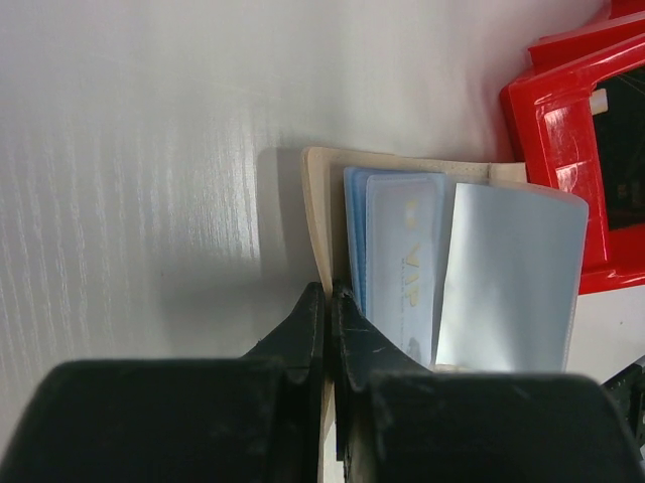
The estimated depth of point (332,110) from the camera is 14.4 centimetres.
The estimated depth of point (483,255) from the camera is 16.6 centimetres.
The estimated depth of point (435,89) from the camera is 17.1 centimetres.
The estimated depth of point (308,119) from the camera is 14.0 centimetres.
The estimated depth of point (200,265) from the camera is 12.6 centimetres.
The estimated depth of point (356,248) from the camera is 13.2 centimetres.
